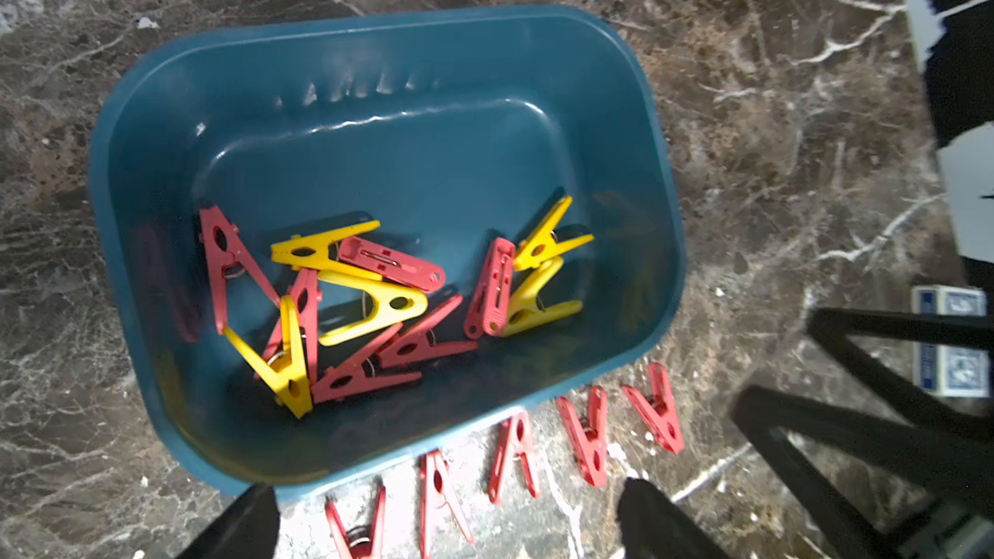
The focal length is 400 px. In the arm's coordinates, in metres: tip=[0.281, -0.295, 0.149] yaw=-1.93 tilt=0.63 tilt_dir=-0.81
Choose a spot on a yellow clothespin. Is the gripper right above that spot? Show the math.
Yellow clothespin: pixel (391, 309)
Going straight down, the gripper lands at: (374, 400)
Gap right in the picture: about 0.008 m
Gap up in the picture: about 0.042 m
Picture right, in the arm's axes = (cos(yaw), sin(yaw)) = (cos(-1.93), sin(-1.93)) = (-0.352, -0.936)
Picture up, in the arm's axes = (-sin(yaw), cos(yaw)) = (0.936, -0.352)
Move = gap right * picture right + gap up * picture up = 0.008 * (-0.352, -0.936) + 0.042 * (0.936, -0.352) = (0.036, -0.022) m
New position = tip + move = (0.281, -0.295) + (0.036, -0.022) = (0.317, -0.317) m
Distance to move = sqrt(0.036^2 + (-0.022)^2) = 0.042 m
Lined up (within 0.02 m)? 0.042 >= 0.02, so no
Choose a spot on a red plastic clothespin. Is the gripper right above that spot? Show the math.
Red plastic clothespin: pixel (658, 411)
Going straight down, the gripper lands at: (374, 400)
Gap right in the picture: about 0.193 m
Gap up in the picture: about -0.023 m
Picture right, in the arm's axes = (cos(yaw), sin(yaw)) = (cos(-1.93), sin(-1.93)) = (-0.352, -0.936)
Picture up, in the arm's axes = (-sin(yaw), cos(yaw)) = (0.936, -0.352)
Move = gap right * picture right + gap up * picture up = 0.193 * (-0.352, -0.936) + (-0.023) * (0.936, -0.352) = (-0.089, -0.173) m
New position = tip + move = (0.281, -0.295) + (-0.089, -0.173) = (0.192, -0.468) m
Distance to move = sqrt((-0.089)^2 + (-0.173)^2) = 0.195 m
Lined up (within 0.02 m)? 0.195 >= 0.02, so no
